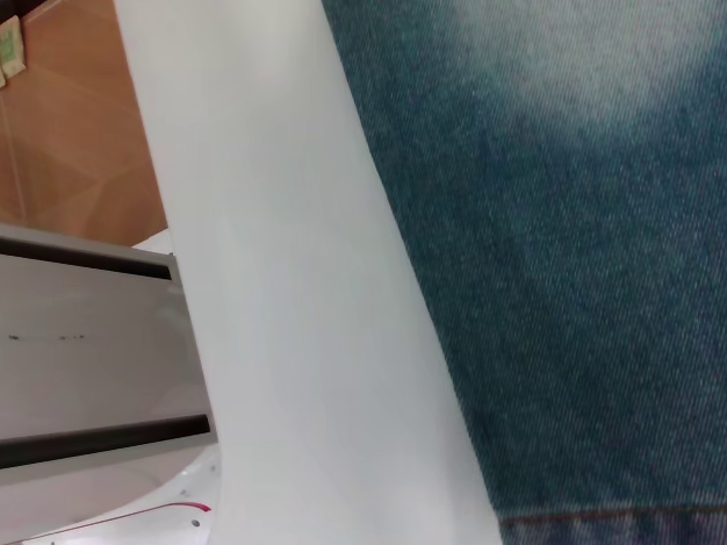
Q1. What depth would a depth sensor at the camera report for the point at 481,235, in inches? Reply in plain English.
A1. From the look of it, the point at 481,235 is 9.0 inches from the camera.

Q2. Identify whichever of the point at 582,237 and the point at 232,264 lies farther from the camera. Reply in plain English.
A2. In terms of distance to the camera, between the point at 582,237 and the point at 232,264 the larger belongs to the point at 232,264.

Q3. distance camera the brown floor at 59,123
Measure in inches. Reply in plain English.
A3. The distance between the camera and the brown floor at 59,123 comes out to 52.3 inches.

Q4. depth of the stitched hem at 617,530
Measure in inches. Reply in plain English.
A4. Measured from the camera, the stitched hem at 617,530 is 8.0 inches away.

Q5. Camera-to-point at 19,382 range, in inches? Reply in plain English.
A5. From where the picture was taken, the point at 19,382 is about 19.0 inches away.

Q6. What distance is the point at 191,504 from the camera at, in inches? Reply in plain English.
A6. From the lens, the point at 191,504 is about 30.5 inches away.

